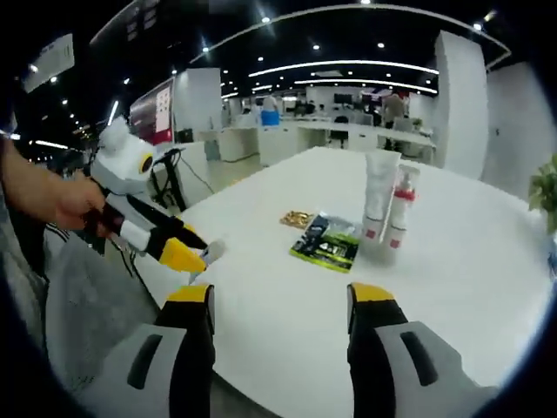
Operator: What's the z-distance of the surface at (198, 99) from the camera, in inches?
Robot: About 147 inches.
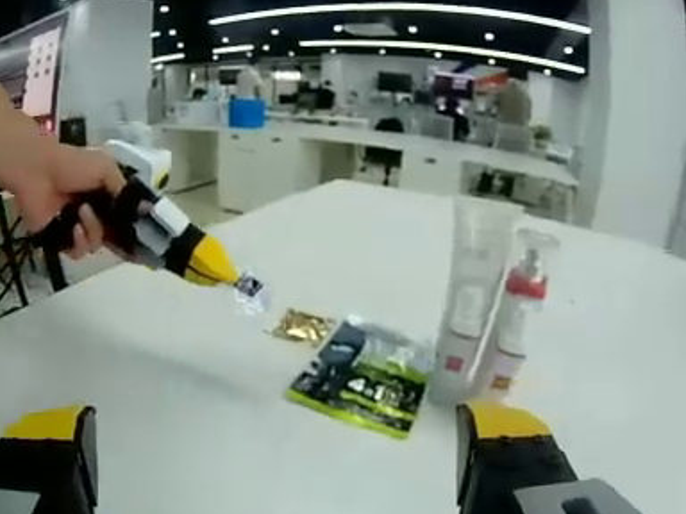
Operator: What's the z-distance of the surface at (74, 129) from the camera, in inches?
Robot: About 134 inches.
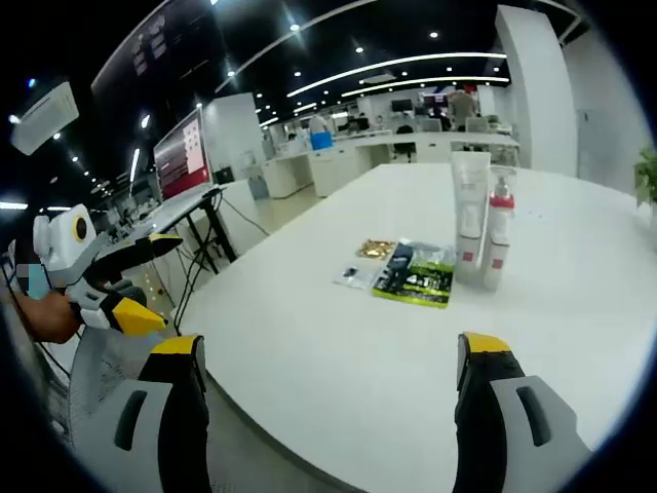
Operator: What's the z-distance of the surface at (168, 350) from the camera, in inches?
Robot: About 3 inches.
